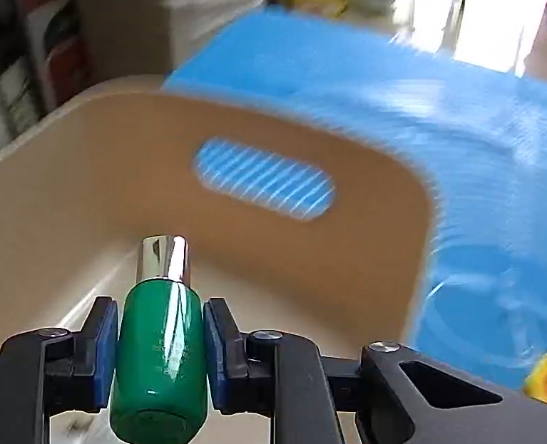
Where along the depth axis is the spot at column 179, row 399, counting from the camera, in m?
approx. 0.10 m
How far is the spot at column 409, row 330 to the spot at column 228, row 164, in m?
approx. 0.27 m
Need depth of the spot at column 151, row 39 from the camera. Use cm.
approx. 95 cm
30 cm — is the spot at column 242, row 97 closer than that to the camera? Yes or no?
no
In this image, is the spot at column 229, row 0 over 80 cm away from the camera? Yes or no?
yes
